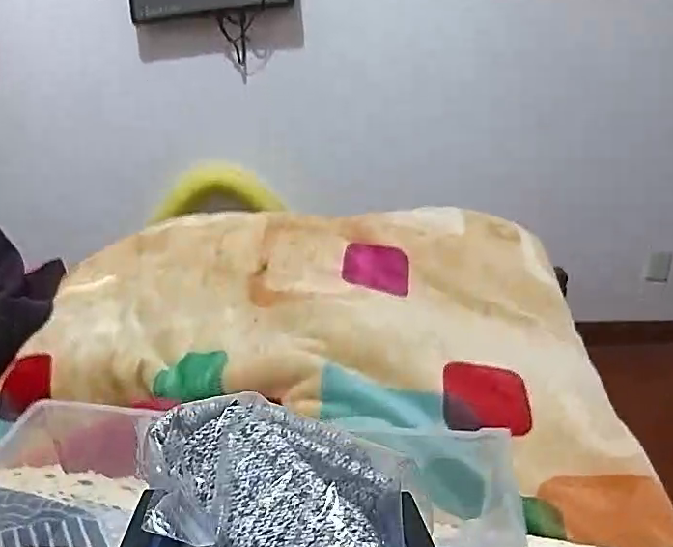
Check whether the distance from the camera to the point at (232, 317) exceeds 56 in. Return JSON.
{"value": false}
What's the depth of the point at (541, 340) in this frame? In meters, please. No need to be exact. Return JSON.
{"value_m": 0.66}
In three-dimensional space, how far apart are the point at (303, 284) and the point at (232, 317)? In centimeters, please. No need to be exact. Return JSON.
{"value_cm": 9}
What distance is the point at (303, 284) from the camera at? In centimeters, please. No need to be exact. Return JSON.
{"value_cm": 71}
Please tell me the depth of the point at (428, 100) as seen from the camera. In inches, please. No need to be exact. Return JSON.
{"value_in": 57}
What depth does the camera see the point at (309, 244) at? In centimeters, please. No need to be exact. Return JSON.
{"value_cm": 78}
